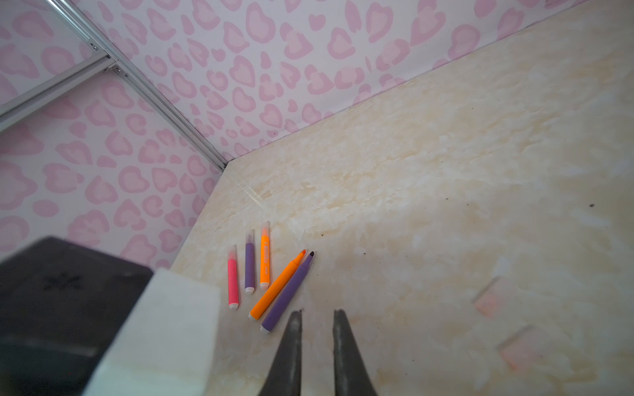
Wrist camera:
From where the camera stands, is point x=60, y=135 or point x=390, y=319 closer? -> point x=390, y=319
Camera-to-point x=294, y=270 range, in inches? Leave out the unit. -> 13.6
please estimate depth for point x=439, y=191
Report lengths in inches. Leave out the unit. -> 12.0
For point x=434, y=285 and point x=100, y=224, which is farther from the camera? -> point x=100, y=224
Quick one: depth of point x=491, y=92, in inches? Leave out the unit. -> 14.2
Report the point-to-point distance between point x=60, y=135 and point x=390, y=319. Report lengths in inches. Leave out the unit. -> 29.8
